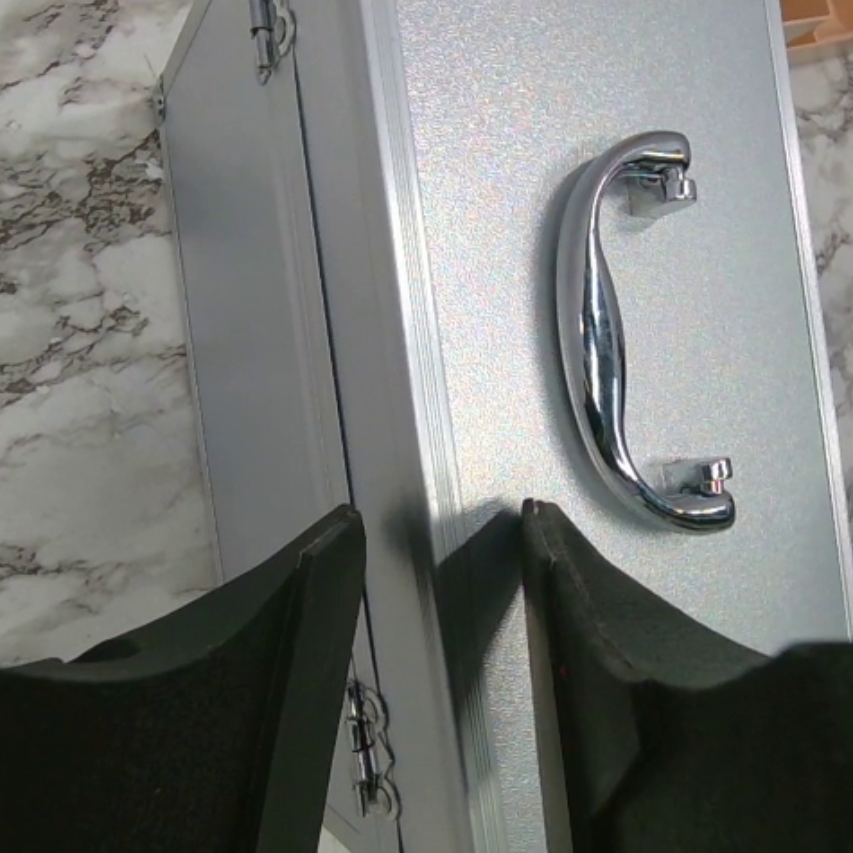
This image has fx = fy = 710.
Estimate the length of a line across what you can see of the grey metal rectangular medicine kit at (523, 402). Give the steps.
True size ≈ 21.1 cm
Opposite edges: (202, 442), (824, 365)
Apparent size = √((824 − 202)² + (442 − 365)²) = 627 px
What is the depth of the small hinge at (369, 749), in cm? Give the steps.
True size ≈ 3.0 cm
Opposite edges: (360, 684), (379, 813)
Apparent size = √((379 − 360)² + (813 − 684)²) = 130 px
Depth = focal length × true size / apparent size = 710 × 3.0 / 130 = 16.4 cm
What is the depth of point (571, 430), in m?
0.159
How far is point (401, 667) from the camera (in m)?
0.145
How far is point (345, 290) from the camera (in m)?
0.151
